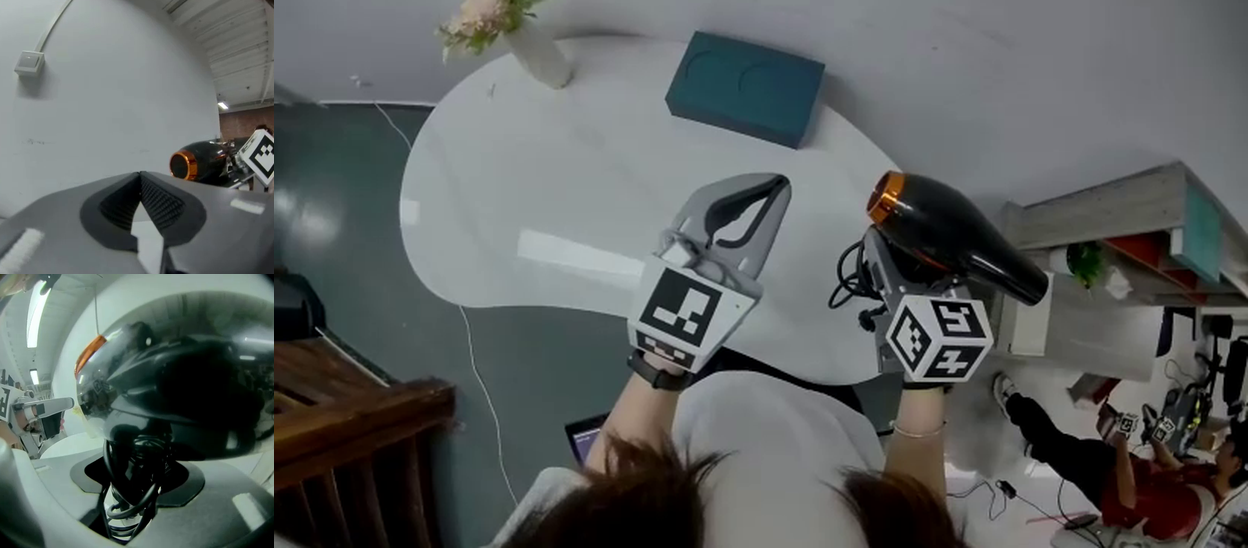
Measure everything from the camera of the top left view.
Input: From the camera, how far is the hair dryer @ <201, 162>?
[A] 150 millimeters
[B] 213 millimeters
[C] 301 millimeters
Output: A
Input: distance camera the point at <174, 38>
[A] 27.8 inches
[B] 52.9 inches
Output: A
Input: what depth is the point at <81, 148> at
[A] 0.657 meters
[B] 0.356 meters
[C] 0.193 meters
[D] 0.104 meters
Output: B
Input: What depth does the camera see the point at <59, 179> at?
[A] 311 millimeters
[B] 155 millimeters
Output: A
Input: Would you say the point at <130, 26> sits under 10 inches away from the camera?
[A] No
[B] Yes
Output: A
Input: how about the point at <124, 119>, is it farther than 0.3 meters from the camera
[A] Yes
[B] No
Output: A
